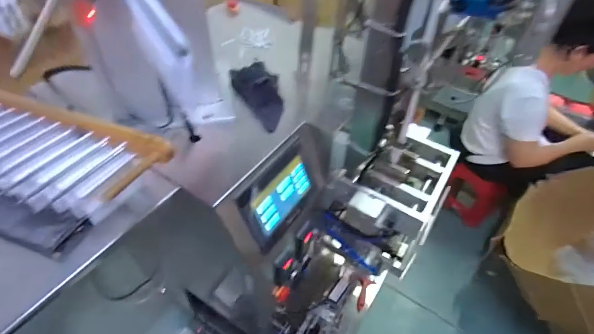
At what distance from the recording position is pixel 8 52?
1062 millimetres

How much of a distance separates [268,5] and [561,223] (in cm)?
153.0

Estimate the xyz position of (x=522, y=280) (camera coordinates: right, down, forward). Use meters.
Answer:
(0.763, 0.385, 1.138)

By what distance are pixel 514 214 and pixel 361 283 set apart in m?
0.659

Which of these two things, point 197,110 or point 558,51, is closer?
point 197,110

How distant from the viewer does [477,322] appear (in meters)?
1.398

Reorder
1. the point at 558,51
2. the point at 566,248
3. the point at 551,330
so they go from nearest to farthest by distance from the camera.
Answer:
the point at 551,330 → the point at 558,51 → the point at 566,248

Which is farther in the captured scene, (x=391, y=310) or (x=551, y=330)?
(x=391, y=310)

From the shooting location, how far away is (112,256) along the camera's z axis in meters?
1.276

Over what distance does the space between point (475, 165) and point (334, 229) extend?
93.3 centimetres

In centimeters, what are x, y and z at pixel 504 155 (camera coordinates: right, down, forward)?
(85.2, -4.8, 138.2)

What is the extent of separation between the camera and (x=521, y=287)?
1.151 m

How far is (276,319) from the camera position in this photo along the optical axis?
0.950 metres

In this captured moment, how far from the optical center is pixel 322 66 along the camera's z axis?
813mm

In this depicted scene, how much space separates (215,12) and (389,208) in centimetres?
76.7

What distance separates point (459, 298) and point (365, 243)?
2.589 feet

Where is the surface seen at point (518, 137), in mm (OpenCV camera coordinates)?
(849, -114, 1289)

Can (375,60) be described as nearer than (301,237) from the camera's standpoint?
Yes

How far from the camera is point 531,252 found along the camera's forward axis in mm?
1293

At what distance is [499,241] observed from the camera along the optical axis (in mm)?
1249

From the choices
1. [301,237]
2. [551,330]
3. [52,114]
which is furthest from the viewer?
[551,330]

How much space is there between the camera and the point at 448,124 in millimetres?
2035
